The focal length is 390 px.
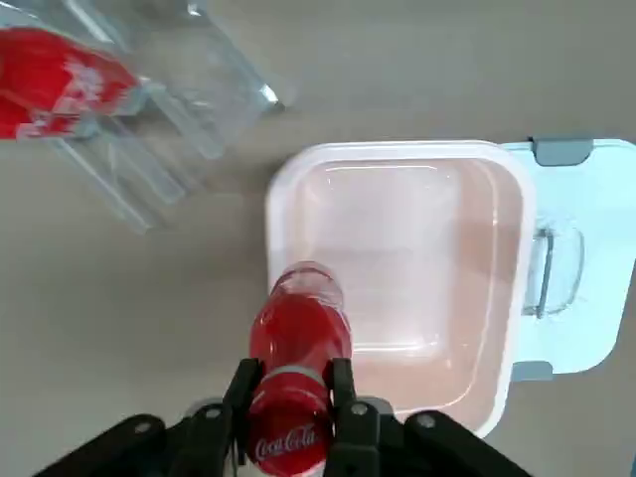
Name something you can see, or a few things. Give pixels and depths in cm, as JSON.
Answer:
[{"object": "Coca-Cola bottle", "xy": [296, 373], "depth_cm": 12.6}, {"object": "pink basket", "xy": [393, 155], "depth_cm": 32.5}]

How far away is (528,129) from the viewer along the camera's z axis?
45.2 centimetres

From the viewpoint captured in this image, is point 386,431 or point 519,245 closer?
point 386,431

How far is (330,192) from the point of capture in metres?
0.474

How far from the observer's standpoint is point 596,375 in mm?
553

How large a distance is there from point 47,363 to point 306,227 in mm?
430

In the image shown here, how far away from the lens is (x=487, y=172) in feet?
1.204

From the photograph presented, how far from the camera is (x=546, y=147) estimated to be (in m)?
0.449

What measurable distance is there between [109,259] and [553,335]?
610 mm

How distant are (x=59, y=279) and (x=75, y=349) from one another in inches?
4.25

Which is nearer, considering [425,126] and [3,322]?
[425,126]

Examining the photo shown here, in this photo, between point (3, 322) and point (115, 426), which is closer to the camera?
point (115, 426)

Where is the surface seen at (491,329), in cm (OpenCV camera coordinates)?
(18.4, 9.5, 40.9)

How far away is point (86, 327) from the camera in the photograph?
534mm

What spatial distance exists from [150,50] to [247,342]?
0.385 metres

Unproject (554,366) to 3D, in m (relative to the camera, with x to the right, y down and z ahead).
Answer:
(0.335, 0.180, 0.545)

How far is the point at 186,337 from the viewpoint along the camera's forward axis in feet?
1.770

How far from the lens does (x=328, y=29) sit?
0.420m
